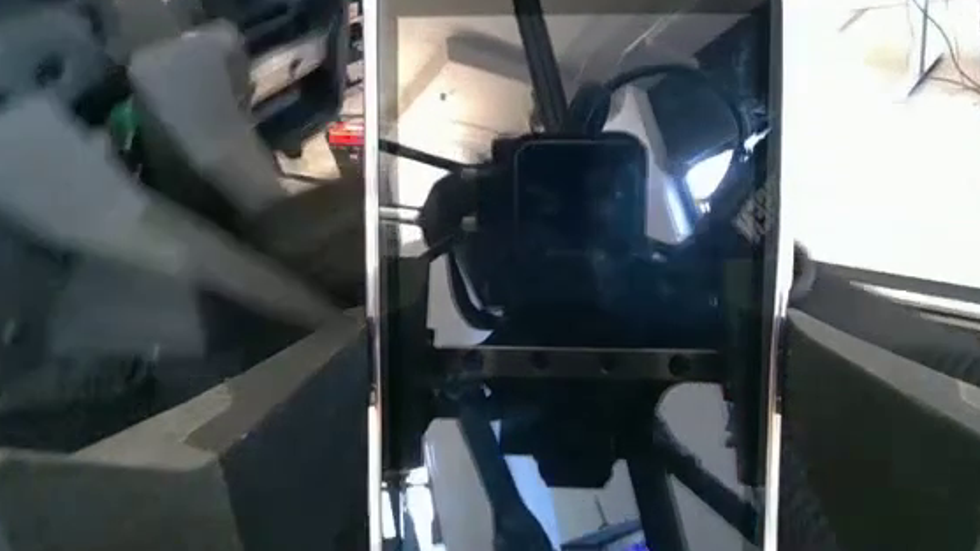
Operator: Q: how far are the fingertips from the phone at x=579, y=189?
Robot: Roughly 0.029 m.
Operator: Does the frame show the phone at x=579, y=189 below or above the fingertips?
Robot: Above.
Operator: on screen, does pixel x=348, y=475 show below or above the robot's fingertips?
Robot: Below.
